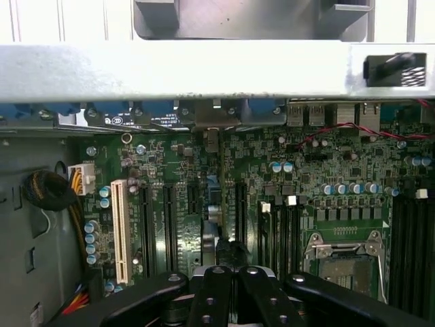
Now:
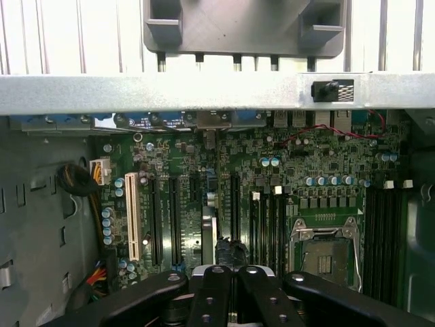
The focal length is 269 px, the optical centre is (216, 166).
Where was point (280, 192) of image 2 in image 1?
[294, 203]
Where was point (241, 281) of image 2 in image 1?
on the gripper
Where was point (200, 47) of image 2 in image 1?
[200, 33]
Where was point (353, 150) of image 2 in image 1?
[378, 153]
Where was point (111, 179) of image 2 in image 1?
[95, 187]
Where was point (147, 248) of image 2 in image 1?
[137, 268]
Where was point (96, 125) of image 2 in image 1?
[61, 122]
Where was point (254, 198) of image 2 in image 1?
[264, 210]
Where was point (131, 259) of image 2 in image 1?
[119, 281]
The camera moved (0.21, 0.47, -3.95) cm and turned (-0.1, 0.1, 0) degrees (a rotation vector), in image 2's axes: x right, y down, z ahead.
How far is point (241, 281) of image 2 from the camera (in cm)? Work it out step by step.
In image 1: it moves with the camera, so can't triangulate
Depth ~ 10.3 cm
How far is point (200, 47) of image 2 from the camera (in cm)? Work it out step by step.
In image 1: (200, 33)
Lens distortion: small
With the camera's turn undone = (200, 33) rotated by (0.1, -0.1, 0) degrees = (200, 32)
Shift in y = 32 - 47 = -15 px
Pixels from centre = 32 - 166 = -134 px
Depth = (focal length * move down - pixels from centre * move ahead) / shift = (269 * 0.47 - (-134) * (-3.95)) / (-15) = (126.43 - 529.3) / (-15) = -402.87 / (-15) = 26.9 cm
